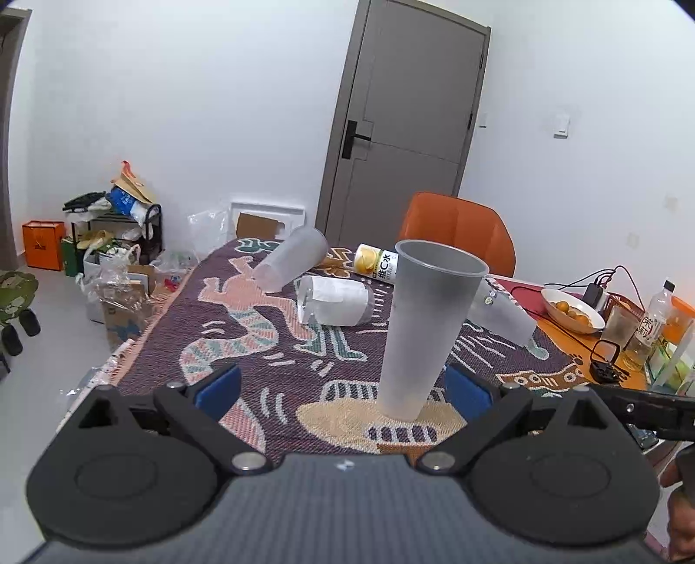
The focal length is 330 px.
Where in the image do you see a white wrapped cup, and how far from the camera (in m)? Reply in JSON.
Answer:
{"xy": [334, 299], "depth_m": 0.420}

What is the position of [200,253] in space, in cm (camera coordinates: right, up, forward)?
(-78.5, 19.8, 164.4)

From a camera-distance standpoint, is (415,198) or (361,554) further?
(415,198)

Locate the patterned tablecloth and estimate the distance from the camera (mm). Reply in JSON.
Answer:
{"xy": [269, 347], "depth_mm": 380}

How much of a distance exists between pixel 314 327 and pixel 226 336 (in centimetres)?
12.2

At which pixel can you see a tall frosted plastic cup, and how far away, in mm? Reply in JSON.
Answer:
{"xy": [428, 329], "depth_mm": 259}

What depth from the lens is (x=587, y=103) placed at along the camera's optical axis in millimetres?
821

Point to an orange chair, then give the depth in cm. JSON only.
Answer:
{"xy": [456, 234], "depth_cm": 104.9}

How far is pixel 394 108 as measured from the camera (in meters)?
1.613

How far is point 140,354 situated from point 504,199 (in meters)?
1.588

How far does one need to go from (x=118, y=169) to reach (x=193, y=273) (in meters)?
1.639

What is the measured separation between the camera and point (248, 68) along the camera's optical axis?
1.408 meters

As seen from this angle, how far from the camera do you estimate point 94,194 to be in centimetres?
148.9

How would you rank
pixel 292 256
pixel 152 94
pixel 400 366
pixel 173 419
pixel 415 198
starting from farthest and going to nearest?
1. pixel 152 94
2. pixel 415 198
3. pixel 292 256
4. pixel 400 366
5. pixel 173 419

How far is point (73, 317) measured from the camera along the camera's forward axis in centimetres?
127.2

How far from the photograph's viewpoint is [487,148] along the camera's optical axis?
1556mm

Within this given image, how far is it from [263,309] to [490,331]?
1.231ft

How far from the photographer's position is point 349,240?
6.337ft

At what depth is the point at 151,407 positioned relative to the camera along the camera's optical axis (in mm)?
81

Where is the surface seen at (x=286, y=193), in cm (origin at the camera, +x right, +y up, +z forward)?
(-32.9, 54.6, 176.8)

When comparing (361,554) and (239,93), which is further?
(239,93)

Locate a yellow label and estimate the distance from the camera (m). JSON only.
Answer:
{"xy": [375, 269], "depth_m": 0.595}
